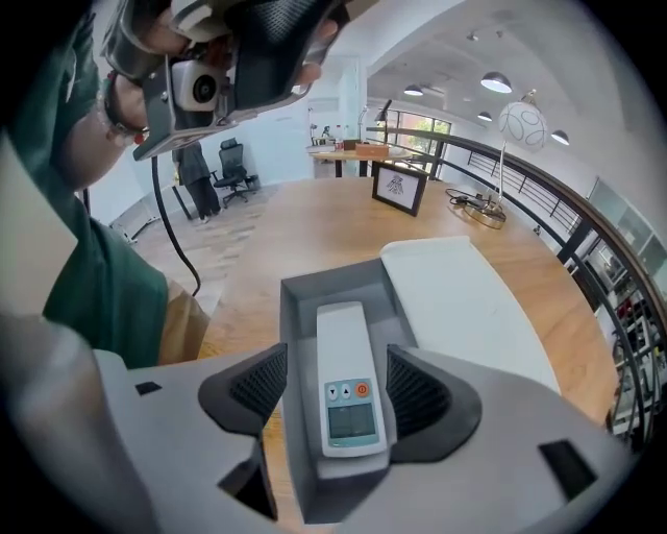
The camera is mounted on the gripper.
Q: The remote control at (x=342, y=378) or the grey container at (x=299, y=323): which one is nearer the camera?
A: Pretty sure it's the remote control.
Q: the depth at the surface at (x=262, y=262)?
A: 299 mm.
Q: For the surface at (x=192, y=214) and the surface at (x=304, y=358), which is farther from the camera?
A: the surface at (x=192, y=214)
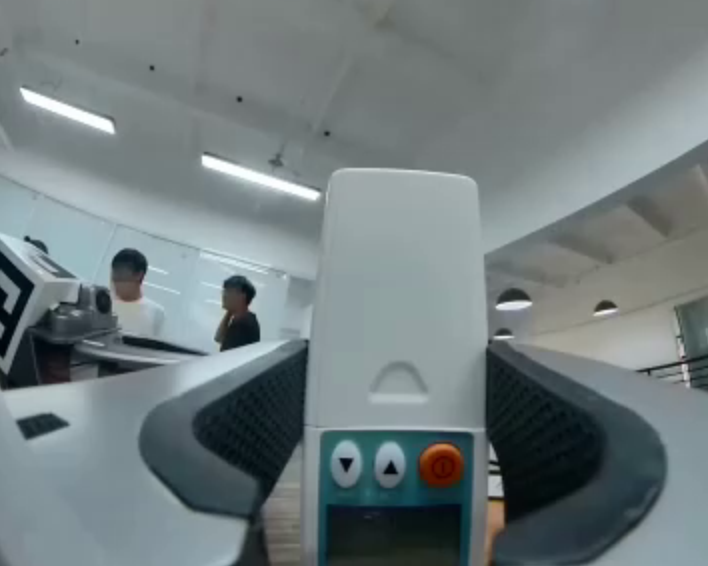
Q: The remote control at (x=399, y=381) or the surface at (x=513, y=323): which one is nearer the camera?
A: Pretty sure it's the remote control at (x=399, y=381).
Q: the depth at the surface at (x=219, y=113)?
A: 3069 mm.
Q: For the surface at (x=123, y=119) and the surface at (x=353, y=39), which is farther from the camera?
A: the surface at (x=123, y=119)
